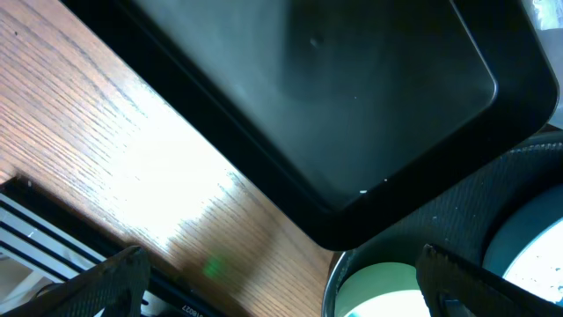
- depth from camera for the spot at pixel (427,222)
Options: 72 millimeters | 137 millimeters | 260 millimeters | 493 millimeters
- 260 millimeters
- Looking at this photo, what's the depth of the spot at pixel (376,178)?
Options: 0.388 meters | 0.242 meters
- 0.242 meters
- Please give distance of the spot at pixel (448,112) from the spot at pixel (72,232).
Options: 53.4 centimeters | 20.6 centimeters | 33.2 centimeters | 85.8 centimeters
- 33.2 centimeters
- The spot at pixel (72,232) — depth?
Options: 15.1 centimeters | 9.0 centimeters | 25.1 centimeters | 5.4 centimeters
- 25.1 centimeters
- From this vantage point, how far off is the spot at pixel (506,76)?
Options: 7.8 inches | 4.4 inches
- 7.8 inches
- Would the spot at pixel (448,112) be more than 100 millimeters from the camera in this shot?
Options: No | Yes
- Yes
